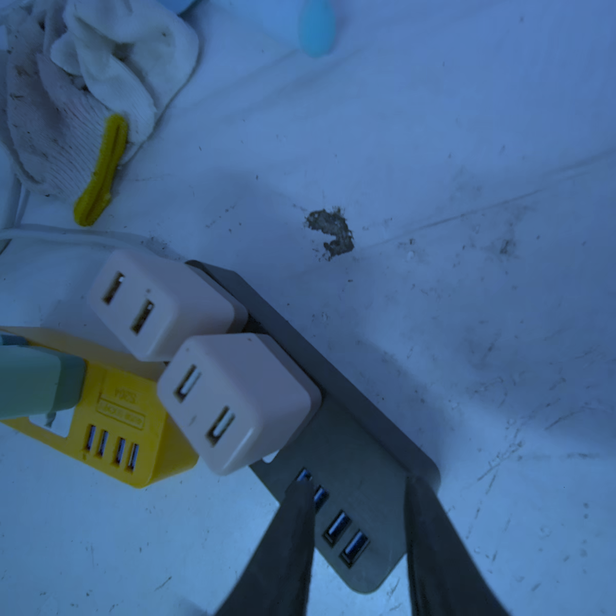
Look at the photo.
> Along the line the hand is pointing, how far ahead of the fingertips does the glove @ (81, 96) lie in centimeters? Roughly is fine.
around 22 cm
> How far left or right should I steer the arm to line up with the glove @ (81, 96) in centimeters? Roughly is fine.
19 cm left
